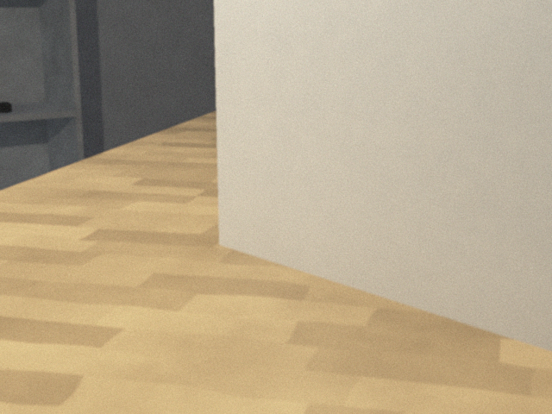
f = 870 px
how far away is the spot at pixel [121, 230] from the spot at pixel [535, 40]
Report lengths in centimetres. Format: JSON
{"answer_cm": 24.1}
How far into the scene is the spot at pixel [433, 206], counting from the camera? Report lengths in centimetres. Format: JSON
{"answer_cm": 31.4}
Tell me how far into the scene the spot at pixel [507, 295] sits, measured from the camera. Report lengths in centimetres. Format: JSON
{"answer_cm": 29.6}
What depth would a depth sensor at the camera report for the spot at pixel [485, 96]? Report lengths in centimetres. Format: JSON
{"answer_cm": 29.0}
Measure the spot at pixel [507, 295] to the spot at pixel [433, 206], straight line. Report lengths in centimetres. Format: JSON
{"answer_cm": 4.2}
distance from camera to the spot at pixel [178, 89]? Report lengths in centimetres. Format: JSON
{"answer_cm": 276.0}
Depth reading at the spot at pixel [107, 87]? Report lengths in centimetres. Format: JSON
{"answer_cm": 263.2}
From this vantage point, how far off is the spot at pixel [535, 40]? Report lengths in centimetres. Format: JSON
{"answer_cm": 27.3}
